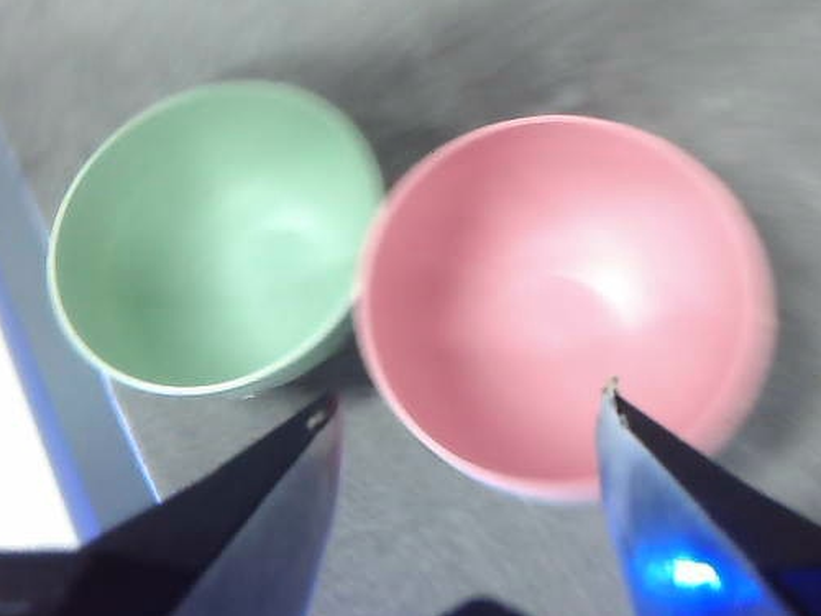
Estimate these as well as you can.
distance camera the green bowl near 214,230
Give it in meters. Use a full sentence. Relative to the camera, the green bowl near 214,230 sits at a depth of 0.392 meters.
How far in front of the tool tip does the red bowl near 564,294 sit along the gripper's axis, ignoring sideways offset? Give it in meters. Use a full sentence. Ignoring sideways offset, the red bowl near 564,294 is ahead of the fingertips along the approach axis by 0.203 meters.
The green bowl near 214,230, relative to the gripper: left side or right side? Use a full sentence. To reach the green bowl near 214,230, the hand has to go left.
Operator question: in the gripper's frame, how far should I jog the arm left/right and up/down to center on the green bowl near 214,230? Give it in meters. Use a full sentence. The alignment correction needed for the green bowl near 214,230 in the gripper frame is 0.135 meters to the left and 0.052 meters down.
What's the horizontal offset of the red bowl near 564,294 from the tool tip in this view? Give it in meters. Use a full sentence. The lateral move that lines the hand up with the red bowl near 564,294 is 0.044 meters to the right.
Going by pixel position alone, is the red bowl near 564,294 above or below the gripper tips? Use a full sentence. In the photo, the red bowl near 564,294 is above the gripper tips.
